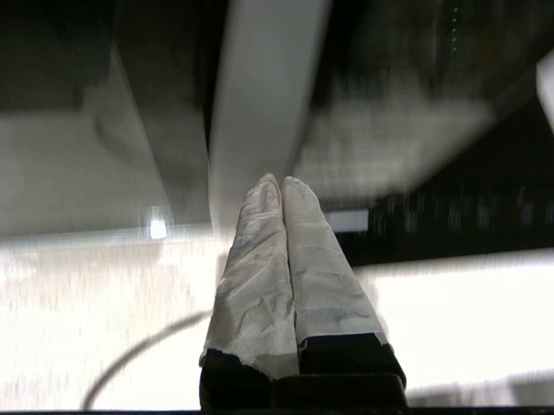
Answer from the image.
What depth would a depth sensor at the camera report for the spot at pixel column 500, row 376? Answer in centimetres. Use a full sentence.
The depth of the spot at pixel column 500, row 376 is 34.0 cm.

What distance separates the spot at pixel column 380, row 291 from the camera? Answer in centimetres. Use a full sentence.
The distance from the camera to the spot at pixel column 380, row 291 comes out to 34.5 cm.

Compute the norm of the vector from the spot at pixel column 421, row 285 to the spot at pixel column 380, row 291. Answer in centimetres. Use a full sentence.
Measured point to point, the spot at pixel column 421, row 285 and the spot at pixel column 380, row 291 are 4.1 cm apart.

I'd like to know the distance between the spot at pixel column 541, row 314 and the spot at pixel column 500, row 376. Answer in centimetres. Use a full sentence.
The spot at pixel column 541, row 314 and the spot at pixel column 500, row 376 are 7.3 cm apart.

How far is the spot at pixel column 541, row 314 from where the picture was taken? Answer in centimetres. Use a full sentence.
The distance from the camera to the spot at pixel column 541, row 314 is 36.5 cm.

